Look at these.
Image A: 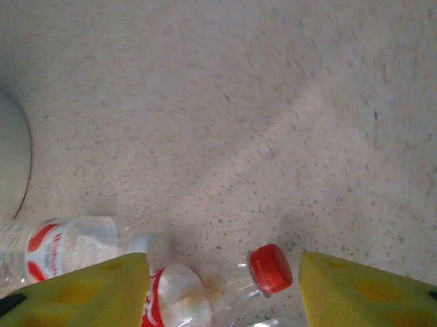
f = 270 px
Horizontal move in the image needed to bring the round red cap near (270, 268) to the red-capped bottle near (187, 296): left.
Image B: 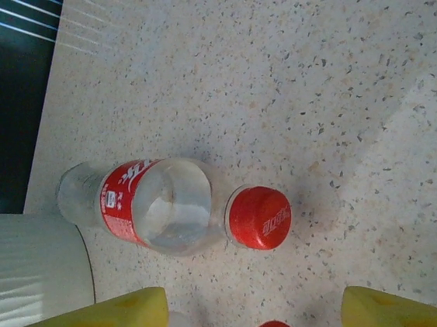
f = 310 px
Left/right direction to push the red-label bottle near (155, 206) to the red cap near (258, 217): right.
